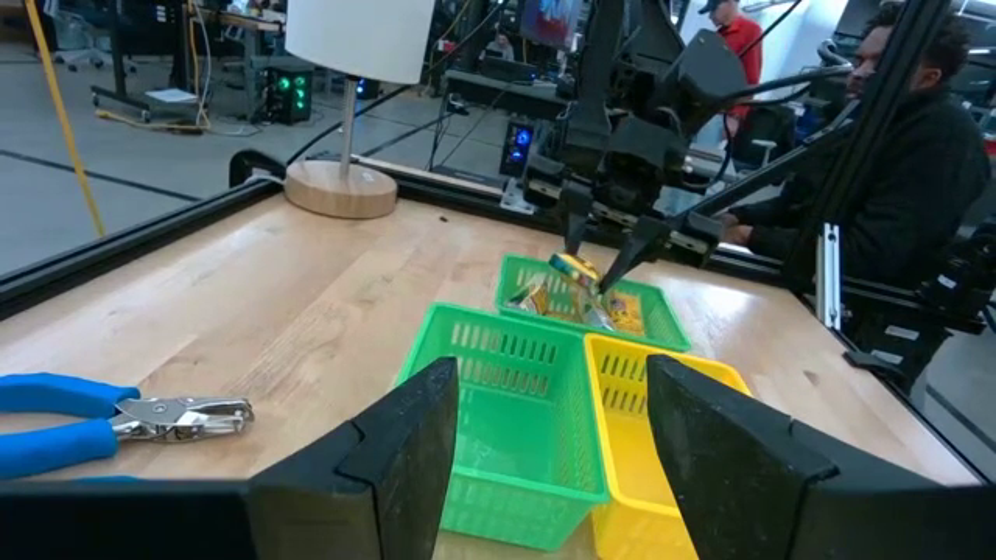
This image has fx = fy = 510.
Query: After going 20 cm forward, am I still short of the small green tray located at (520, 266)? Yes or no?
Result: yes
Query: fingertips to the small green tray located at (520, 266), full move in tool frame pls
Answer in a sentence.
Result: Go 0.6 cm to the right, 9.0 cm down and 36.0 cm forward.
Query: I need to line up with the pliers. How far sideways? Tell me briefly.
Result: 20.6 cm to the left, more or less.
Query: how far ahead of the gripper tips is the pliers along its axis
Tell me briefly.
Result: 12.6 cm in the pointing direction.
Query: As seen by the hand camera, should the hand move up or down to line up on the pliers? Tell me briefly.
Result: Down, in the image.
